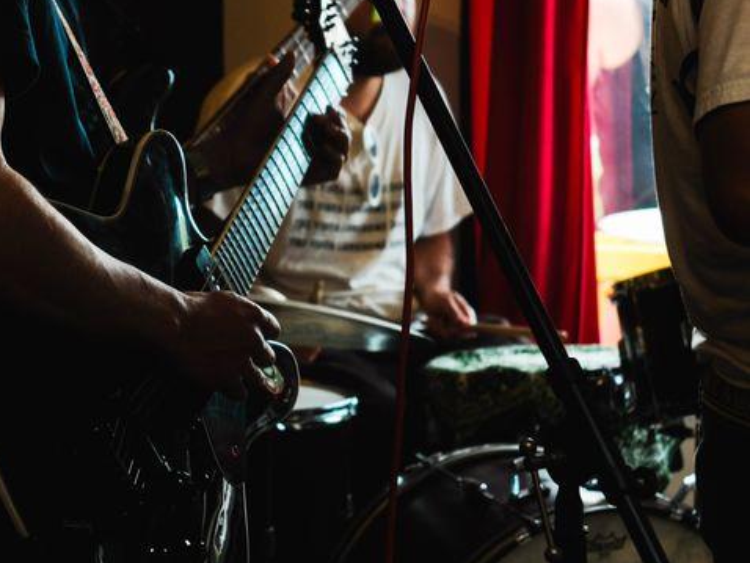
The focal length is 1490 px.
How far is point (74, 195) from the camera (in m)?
1.525
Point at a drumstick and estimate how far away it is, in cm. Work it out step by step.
Pixel: (506, 330)
Opposite edges: (469, 326), (567, 334)
Apparent size = √((567 − 469)² + (334 − 326)²) = 98 px
True size ≈ 16.0 cm
Distance = focal length × true size / apparent size = 1490 × 16.0 / 98 = 243.3 cm
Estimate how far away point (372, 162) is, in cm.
271.3
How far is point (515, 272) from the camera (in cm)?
140.3
